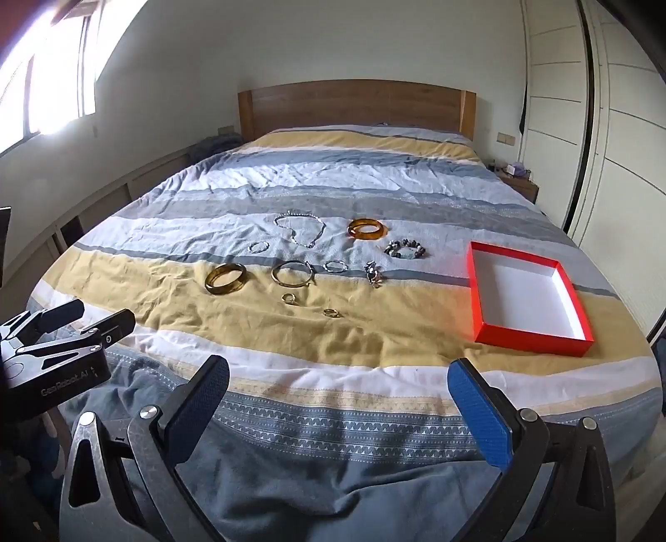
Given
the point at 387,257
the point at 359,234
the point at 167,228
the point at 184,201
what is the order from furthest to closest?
1. the point at 184,201
2. the point at 167,228
3. the point at 359,234
4. the point at 387,257

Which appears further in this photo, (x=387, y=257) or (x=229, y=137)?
(x=229, y=137)

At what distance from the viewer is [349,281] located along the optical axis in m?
0.435

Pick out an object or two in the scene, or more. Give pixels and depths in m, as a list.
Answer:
- red box (529, 298): 0.381 m

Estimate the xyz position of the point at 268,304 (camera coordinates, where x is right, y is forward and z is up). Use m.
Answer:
(-0.107, 0.383, -0.031)

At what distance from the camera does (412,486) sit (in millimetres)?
164

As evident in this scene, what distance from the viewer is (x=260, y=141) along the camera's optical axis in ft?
4.830

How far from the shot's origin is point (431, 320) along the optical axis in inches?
14.18

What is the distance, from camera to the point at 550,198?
4.085 feet

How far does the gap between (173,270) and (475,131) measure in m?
2.169

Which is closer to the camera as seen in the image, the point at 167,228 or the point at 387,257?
the point at 387,257

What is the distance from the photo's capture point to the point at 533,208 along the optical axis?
74.0 centimetres

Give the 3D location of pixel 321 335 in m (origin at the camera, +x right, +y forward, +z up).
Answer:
(-0.024, 0.340, -0.069)

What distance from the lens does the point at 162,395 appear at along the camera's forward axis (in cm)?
21.7

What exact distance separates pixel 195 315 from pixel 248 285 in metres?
0.104

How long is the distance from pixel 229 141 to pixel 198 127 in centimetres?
43.4

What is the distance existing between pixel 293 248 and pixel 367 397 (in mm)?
339

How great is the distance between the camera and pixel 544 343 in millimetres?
267
